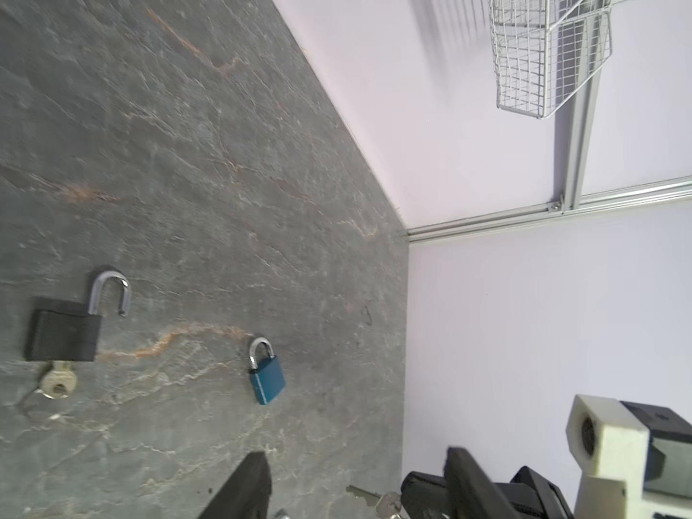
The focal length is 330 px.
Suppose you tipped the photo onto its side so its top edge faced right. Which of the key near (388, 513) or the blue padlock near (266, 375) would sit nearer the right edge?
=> The blue padlock.
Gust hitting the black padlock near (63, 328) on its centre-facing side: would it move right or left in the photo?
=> Left.
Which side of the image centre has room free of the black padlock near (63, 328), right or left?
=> Right.
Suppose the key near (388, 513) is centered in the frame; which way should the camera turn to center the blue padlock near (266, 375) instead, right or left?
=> Left.
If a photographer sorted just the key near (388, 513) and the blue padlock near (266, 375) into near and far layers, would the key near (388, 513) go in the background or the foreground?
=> The foreground.
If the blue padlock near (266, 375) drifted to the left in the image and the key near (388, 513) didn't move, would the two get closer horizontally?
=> No.
